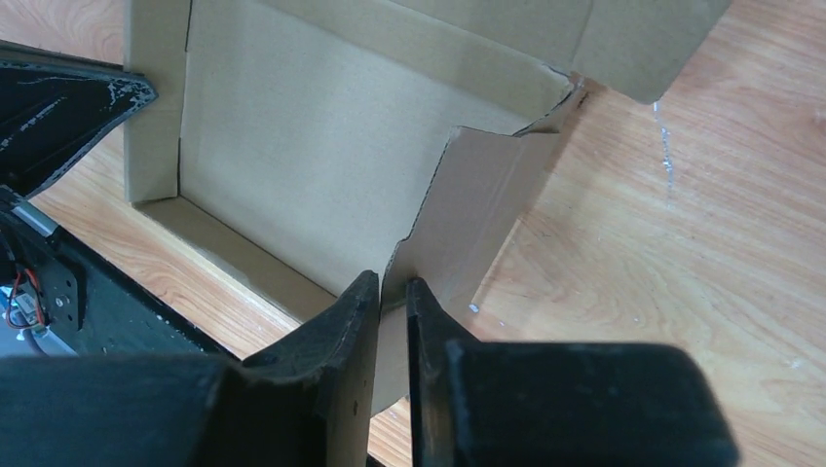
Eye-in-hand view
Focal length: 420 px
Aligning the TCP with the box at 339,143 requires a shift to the left.
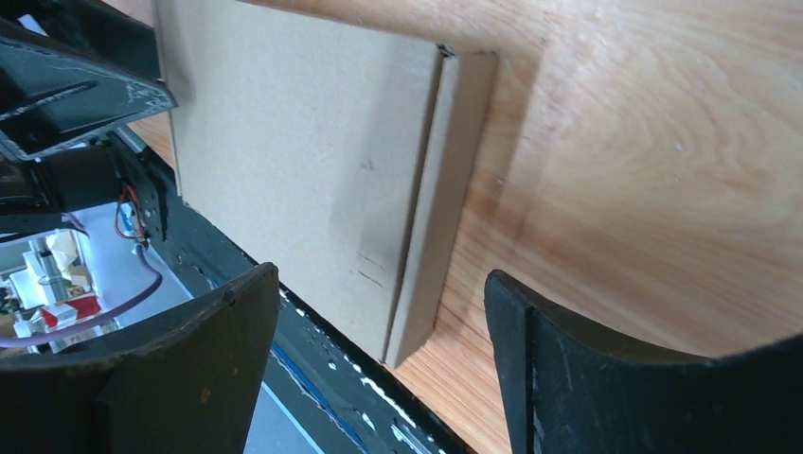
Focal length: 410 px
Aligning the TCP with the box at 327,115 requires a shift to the left.
